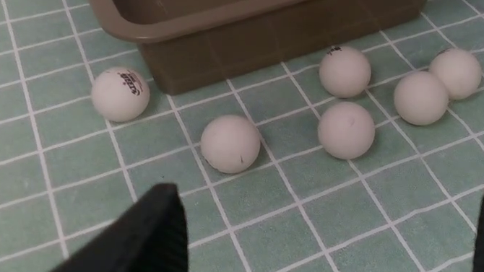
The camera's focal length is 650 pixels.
How wide does the hand have to open to take the ball seen at (120, 92)?
A: 4.0 centimetres B: 2.8 centimetres
Answer: A
